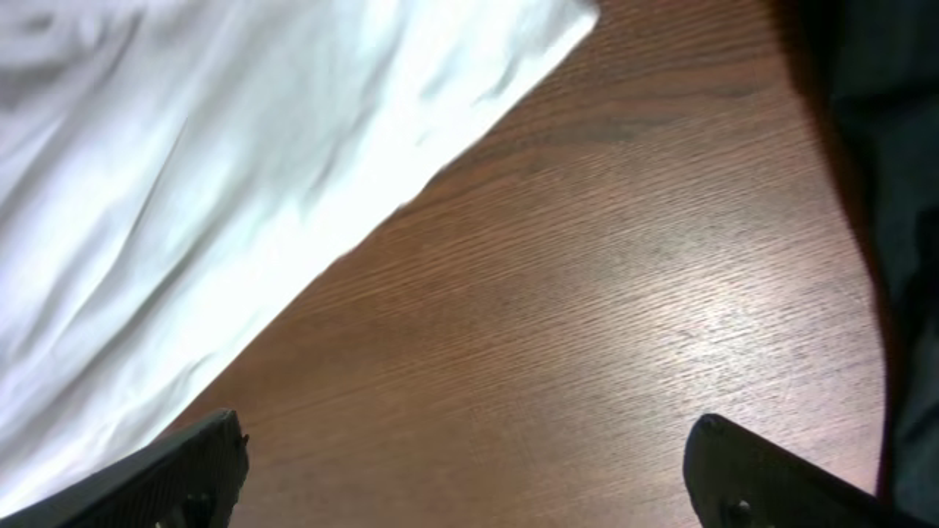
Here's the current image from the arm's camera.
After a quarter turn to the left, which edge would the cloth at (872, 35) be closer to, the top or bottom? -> Top
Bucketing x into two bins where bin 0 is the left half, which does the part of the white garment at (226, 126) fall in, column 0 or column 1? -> Column 0
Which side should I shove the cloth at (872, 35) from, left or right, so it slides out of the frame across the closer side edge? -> Left
